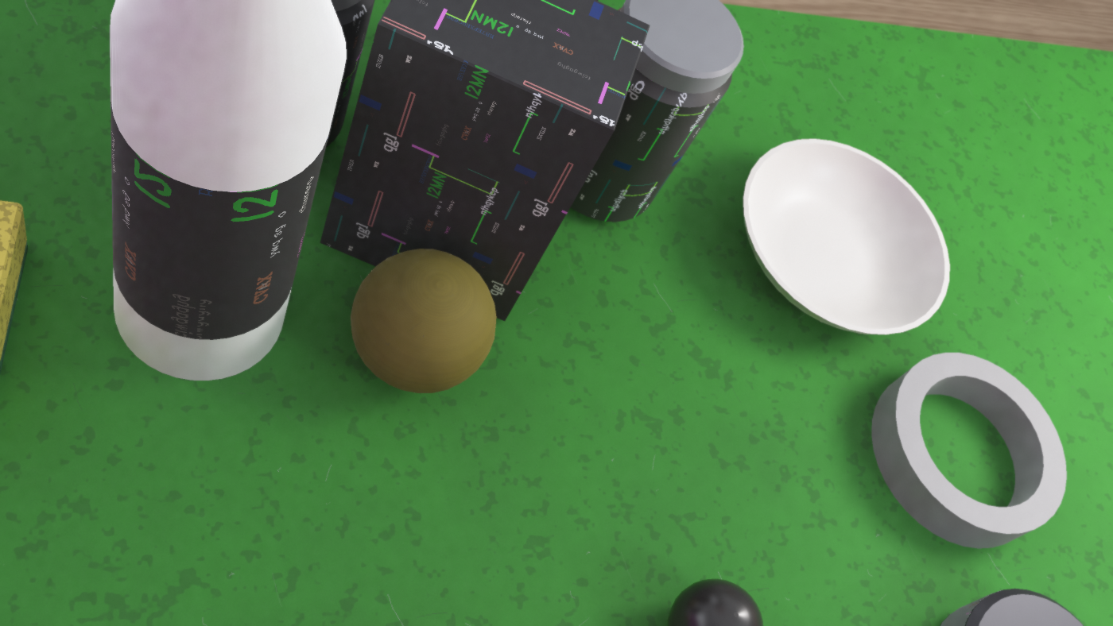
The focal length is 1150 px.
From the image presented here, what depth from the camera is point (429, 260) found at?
0.51 m

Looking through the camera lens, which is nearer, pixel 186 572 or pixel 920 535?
pixel 186 572

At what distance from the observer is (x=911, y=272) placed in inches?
26.42

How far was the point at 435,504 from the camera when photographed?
524 millimetres

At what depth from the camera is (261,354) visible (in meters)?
0.53

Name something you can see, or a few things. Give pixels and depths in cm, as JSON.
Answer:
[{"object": "bowl", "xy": [845, 237], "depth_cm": 68.2}]

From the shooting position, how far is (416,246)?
551 mm

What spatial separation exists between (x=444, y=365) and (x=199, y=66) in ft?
0.63

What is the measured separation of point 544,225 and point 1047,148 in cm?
44.9

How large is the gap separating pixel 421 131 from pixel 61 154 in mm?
193

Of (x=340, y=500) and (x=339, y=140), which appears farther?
(x=339, y=140)

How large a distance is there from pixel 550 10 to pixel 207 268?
17.3 centimetres

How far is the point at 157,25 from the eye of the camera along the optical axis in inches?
13.77

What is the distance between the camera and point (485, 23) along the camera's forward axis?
18.03 inches

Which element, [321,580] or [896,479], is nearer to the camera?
[321,580]

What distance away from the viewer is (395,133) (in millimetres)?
490

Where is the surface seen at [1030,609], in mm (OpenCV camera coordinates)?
(230, 144, 555)

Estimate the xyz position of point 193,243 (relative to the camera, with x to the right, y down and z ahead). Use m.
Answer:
(-0.133, -0.026, 0.421)
